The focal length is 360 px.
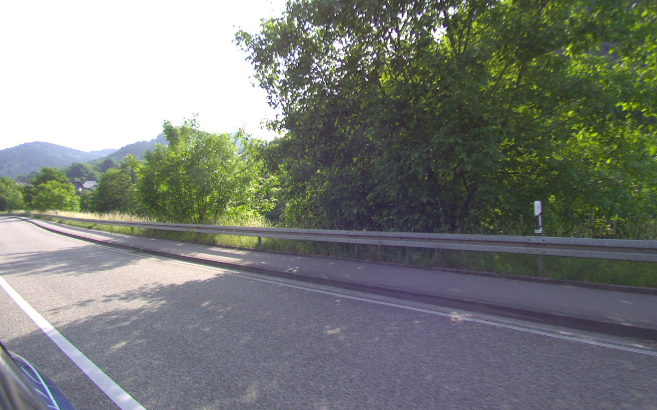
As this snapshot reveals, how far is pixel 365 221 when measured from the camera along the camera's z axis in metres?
11.9

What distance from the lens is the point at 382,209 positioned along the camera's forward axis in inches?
397

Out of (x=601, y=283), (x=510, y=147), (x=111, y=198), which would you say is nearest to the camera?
(x=601, y=283)

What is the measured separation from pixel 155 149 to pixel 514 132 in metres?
17.9

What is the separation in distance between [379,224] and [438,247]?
3138 millimetres

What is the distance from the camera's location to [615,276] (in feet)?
18.1

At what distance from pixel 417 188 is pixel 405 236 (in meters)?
1.36

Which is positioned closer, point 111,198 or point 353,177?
point 353,177

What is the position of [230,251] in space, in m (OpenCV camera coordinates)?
(-3.24, 1.49, 11.89)

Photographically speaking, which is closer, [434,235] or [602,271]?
[602,271]

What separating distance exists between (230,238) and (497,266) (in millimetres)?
9118

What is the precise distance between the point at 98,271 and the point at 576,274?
422 inches

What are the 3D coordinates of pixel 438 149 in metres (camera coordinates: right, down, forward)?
(2.45, -1.19, 7.97)

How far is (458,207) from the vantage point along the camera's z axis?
9.18m

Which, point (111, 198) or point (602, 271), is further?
point (111, 198)

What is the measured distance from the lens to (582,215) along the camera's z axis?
8216mm

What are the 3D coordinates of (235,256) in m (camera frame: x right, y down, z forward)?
(-2.79, 1.51, 10.75)

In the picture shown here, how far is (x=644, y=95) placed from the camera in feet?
24.3

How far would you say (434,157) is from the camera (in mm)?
8292

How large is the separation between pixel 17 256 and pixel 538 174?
1720cm

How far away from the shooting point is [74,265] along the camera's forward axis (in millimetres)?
10538

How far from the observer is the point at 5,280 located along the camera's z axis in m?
8.19

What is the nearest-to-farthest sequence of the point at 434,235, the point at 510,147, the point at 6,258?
1. the point at 434,235
2. the point at 510,147
3. the point at 6,258
